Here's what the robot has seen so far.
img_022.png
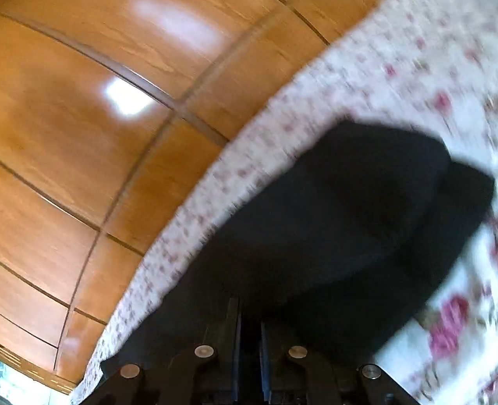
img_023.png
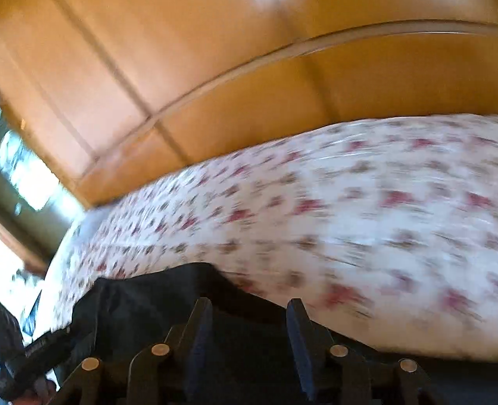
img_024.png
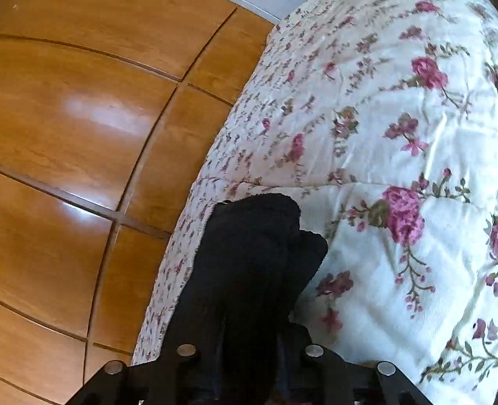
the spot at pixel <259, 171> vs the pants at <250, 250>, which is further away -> It's the spot at pixel <259, 171>.
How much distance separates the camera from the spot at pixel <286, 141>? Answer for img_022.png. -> Close to 12.7 inches.
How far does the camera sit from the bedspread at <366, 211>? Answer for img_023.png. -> Close to 8.6 inches.
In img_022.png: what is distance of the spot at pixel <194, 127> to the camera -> Approximately 21.0 inches.
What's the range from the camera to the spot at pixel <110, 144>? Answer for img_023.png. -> It's roughly 25.9 inches from the lens.
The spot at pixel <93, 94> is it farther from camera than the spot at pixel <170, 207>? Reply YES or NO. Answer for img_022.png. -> NO
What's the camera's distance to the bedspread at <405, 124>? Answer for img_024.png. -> Depth: 3.8 inches.
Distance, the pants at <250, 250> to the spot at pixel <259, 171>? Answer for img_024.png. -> Roughly 5.9 inches in a straight line.
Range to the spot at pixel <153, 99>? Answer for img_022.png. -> Roughly 18.9 inches.
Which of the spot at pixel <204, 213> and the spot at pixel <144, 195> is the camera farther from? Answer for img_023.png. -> The spot at pixel <144, 195> is further.
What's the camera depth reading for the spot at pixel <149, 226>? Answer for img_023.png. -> Close to 18.3 inches.
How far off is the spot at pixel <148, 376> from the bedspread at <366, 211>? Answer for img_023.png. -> It's about 8.9 inches.
